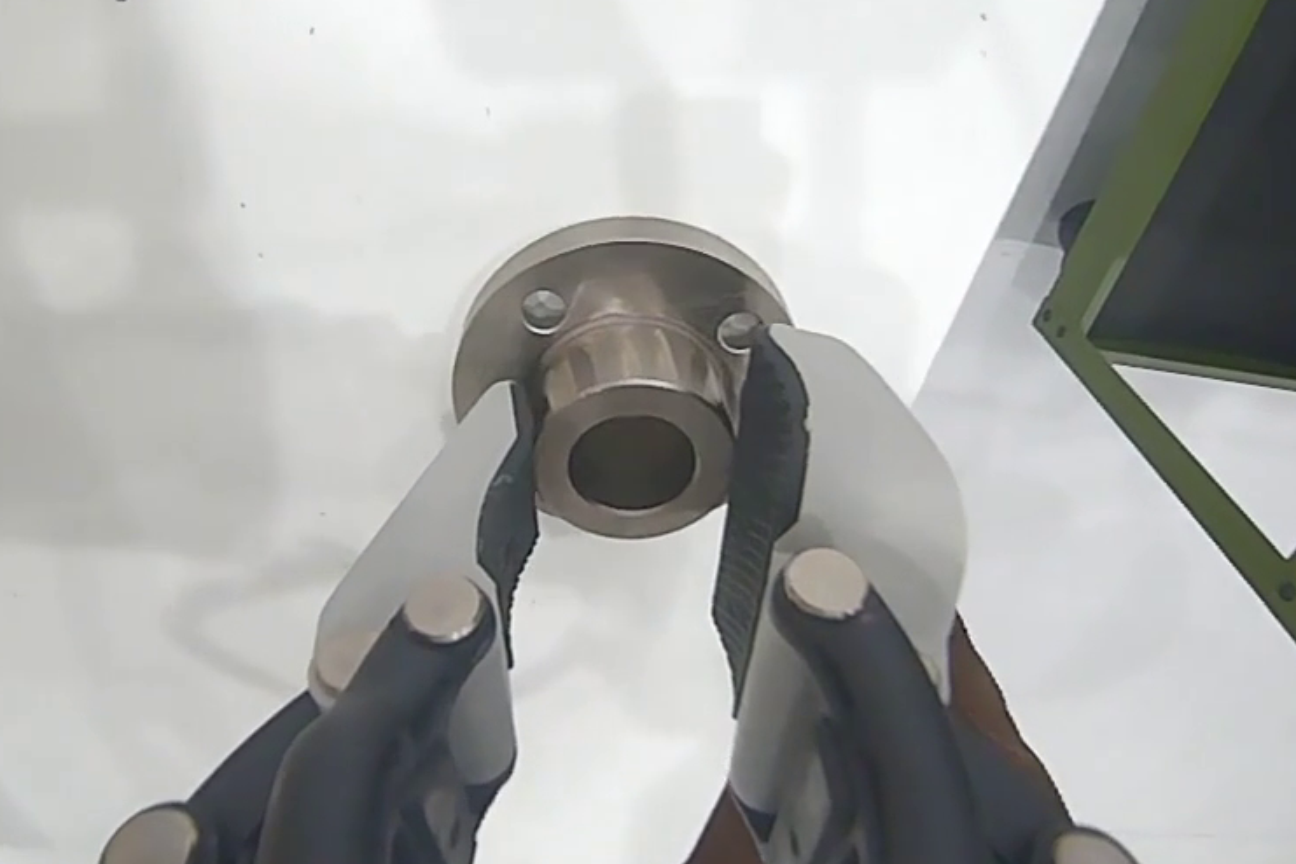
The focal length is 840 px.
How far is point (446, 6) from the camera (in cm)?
10.3
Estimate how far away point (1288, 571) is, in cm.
45.8
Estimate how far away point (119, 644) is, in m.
0.172
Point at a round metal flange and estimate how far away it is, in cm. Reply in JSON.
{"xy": [625, 322], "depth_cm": 11.8}
